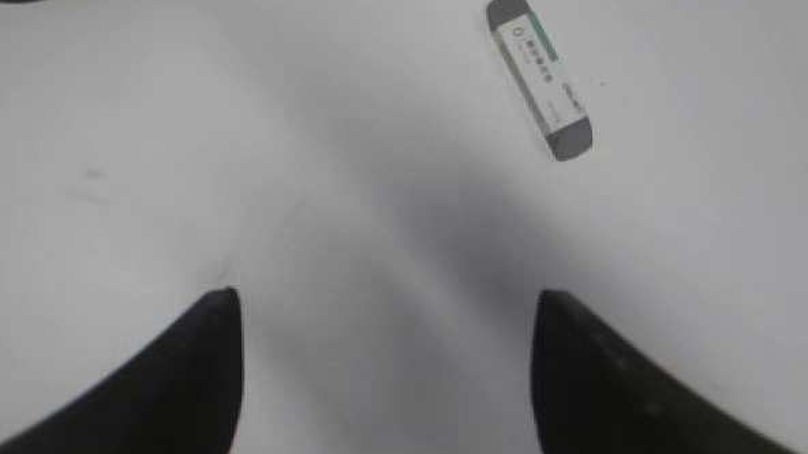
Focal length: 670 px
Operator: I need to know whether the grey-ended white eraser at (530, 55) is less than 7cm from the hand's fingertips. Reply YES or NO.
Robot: NO
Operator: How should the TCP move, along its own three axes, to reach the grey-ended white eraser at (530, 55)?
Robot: right by 5.5cm; up by 2.3cm; forward by 14.7cm
